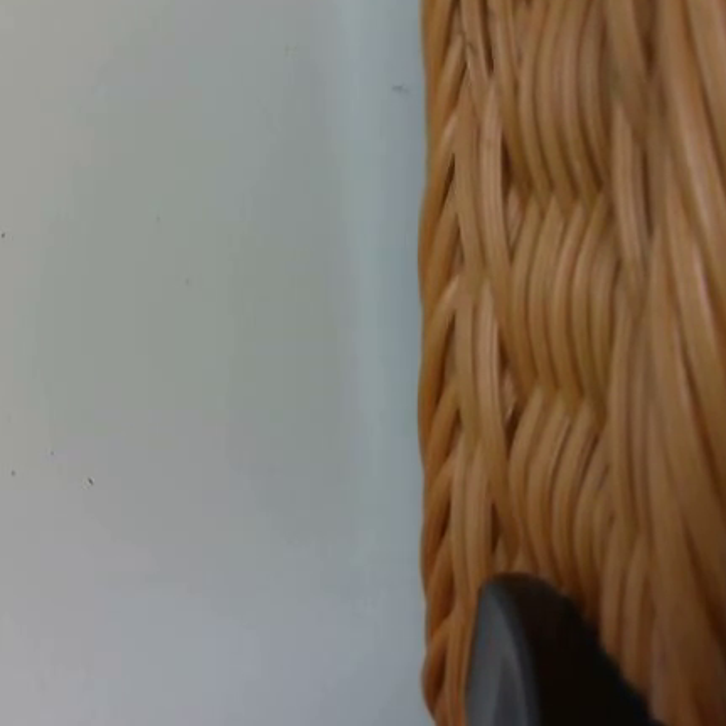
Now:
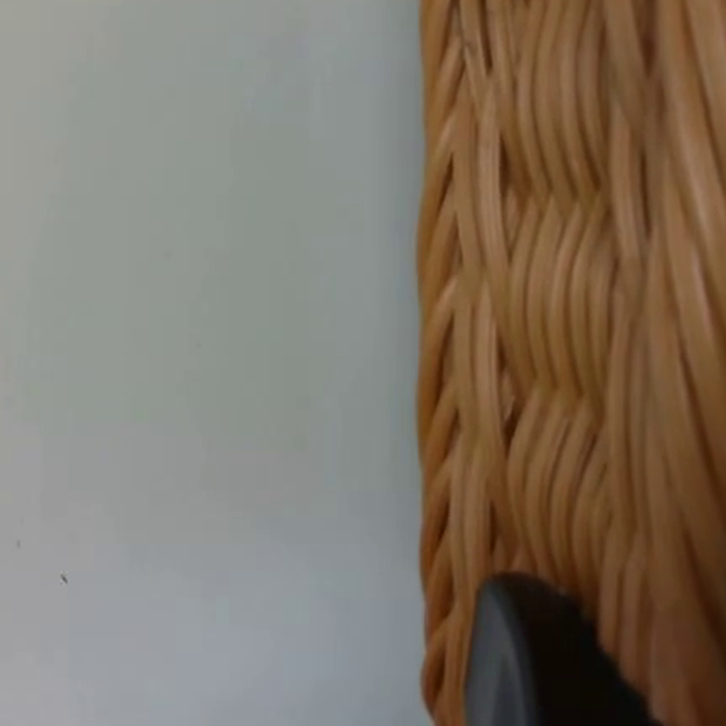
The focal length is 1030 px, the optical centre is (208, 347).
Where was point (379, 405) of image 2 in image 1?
[335, 334]
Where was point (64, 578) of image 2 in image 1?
[82, 486]
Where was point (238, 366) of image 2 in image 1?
[212, 305]
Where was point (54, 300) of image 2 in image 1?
[55, 256]
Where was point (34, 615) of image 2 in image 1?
[59, 516]
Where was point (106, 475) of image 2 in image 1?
[110, 400]
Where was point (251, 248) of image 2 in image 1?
[216, 206]
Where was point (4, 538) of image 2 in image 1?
[29, 453]
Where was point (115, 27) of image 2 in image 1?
[88, 30]
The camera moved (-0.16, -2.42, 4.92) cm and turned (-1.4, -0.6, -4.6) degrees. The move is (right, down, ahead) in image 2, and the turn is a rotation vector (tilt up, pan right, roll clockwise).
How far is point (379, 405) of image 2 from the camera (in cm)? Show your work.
In image 1: (335, 334)
Lens distortion: small
Without the rotation = (335, 334) rotated by (1.4, 0.6, 4.6) degrees = (348, 319)
Parallax in y = 319 - 405 = -86 px
Pixels from centre = 319 - 347 = -28 px
Depth = (focal length × move down - pixels from centre × move ahead) / parallax = (1030 × (-2.42) - (-28) × 4.92) / (-86) = (-2492.6 - (-137.76)) / (-86) = -2354.84 / (-86) = 27.4 cm
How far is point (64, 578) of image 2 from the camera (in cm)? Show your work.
In image 1: (82, 486)
Lens distortion: small
Without the rotation = (82, 486) rotated by (1.4, 0.6, 4.6) degrees = (84, 450)
Parallax in y = 450 - 578 = -128 px
Pixels from centre = 450 - 347 = 103 px
Depth = (focal length × move down - pixels from centre × move ahead) / parallax = (1030 × (-2.42) - 103 × 4.92) / (-128) = (-2492.6 - 506.76) / (-128) = -2999.36 / (-128) = 23.4 cm
